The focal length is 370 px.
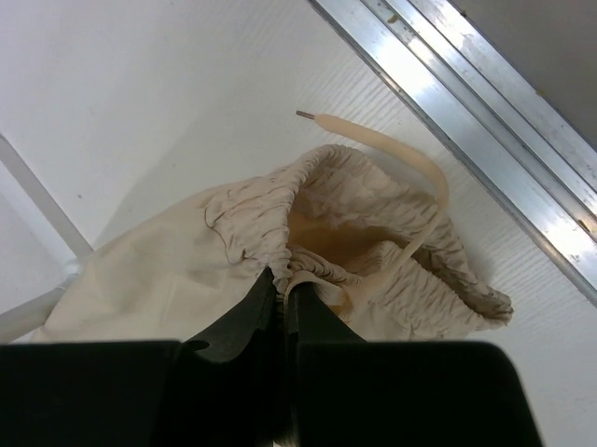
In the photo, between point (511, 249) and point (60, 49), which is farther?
point (60, 49)

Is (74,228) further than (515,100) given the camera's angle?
Yes

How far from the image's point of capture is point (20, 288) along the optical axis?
42.1 centimetres

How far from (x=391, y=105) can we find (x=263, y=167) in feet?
0.335

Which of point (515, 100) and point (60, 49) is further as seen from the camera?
point (60, 49)

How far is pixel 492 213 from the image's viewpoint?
23.8cm

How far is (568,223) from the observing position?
227mm

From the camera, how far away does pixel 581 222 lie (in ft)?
0.738

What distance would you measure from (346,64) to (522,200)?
144mm

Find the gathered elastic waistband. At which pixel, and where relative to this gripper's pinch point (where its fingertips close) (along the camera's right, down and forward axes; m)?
(279,223), offset (-0.003, -0.020, 0.002)

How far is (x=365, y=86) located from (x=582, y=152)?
5.34 inches

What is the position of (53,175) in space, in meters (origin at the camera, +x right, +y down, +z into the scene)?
(-0.240, -0.049, 0.355)

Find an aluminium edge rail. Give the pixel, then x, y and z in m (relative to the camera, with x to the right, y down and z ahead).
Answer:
(485, 129), at (0.116, -0.060, 0.229)

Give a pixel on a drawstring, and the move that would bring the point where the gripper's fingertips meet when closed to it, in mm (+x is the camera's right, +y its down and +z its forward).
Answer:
[410,157], offset (78, -64, 94)

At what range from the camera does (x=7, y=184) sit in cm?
35.2

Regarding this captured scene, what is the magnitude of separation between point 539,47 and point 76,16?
1.114 feet

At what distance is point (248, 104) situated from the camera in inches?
10.67

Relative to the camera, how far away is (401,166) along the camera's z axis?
0.247m

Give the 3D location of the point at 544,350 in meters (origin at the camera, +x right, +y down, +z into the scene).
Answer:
(0.167, 0.085, 0.249)

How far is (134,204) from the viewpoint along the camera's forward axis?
0.331 m
